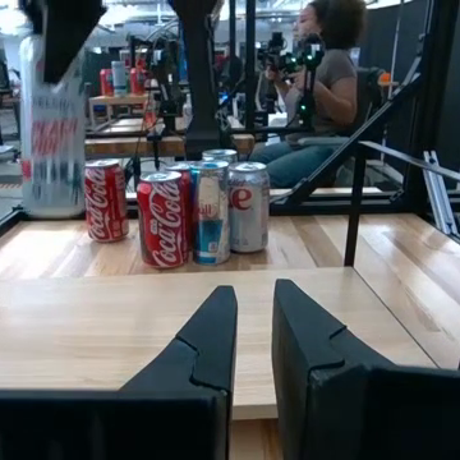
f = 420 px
Figure out the length of the silver-and-white aluminium drink can seen at (249, 183).
I make the silver-and-white aluminium drink can seen at (249, 183) about 12.8 cm.
the silver-and-white aluminium drink can seen at (249, 183), width
About 5.6 cm, judging by the image.
distance from camera to the silver-and-white aluminium drink can seen at (249, 183)?
The camera is 56.5 cm from the silver-and-white aluminium drink can seen at (249, 183).
How far are the red can seen at (107, 219) and the silver-and-white aluminium drink can seen at (249, 183) from each other?
roughly 23.1 cm
